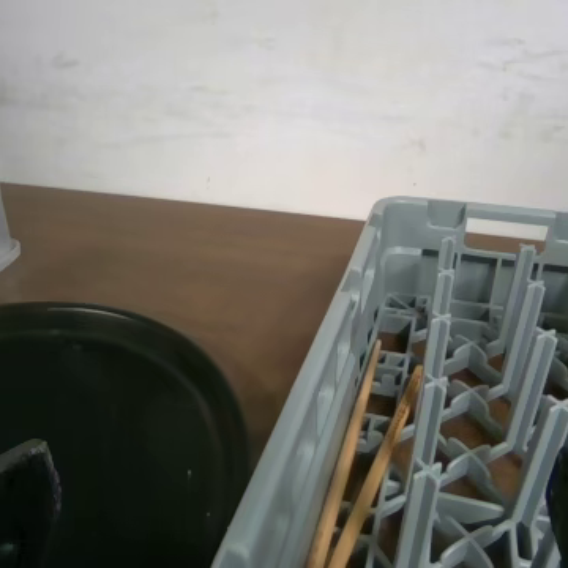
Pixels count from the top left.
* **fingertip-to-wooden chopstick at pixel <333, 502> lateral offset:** 0.019 metres to the right
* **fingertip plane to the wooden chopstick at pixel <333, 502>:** 0.116 metres
